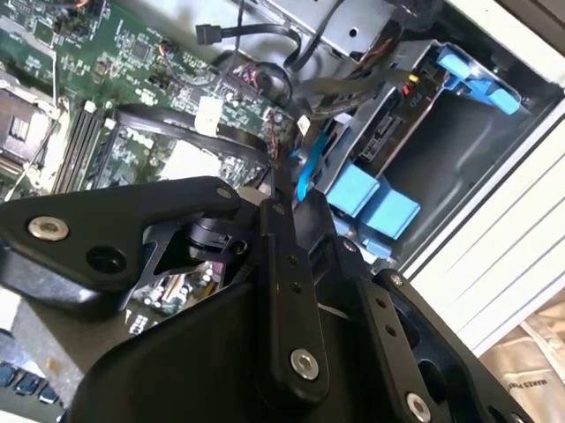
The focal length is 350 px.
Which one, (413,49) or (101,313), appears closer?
(101,313)

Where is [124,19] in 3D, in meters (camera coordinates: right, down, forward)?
(-0.130, -0.159, 0.287)

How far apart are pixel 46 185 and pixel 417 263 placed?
1.150 ft

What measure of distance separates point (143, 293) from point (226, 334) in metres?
0.37

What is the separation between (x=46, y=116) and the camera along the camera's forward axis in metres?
0.32

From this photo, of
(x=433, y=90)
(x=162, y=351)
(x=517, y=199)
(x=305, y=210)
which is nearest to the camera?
(x=162, y=351)

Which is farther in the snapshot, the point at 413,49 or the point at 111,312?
the point at 413,49

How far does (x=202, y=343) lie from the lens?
67 mm

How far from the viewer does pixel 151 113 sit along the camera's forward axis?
0.18 meters

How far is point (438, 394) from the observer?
0.09 m

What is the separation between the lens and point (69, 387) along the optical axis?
0.06 meters

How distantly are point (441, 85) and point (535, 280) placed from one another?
35.1 centimetres

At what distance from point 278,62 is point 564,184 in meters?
0.32

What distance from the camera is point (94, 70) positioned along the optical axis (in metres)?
0.30

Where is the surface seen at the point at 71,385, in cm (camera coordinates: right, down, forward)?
(-3.6, 3.0, 6.0)

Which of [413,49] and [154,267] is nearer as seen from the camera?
[154,267]

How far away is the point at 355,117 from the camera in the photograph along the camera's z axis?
0.23m

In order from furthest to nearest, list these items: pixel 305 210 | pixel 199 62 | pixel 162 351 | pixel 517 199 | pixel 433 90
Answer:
pixel 517 199 > pixel 199 62 > pixel 433 90 > pixel 305 210 > pixel 162 351

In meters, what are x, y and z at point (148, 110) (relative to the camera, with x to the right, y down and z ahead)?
(-0.071, -0.053, 0.185)

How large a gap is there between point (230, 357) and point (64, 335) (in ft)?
0.10

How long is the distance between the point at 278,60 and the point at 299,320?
0.921 feet

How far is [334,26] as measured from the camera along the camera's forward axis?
0.707 ft

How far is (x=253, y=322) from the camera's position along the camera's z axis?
0.08 meters
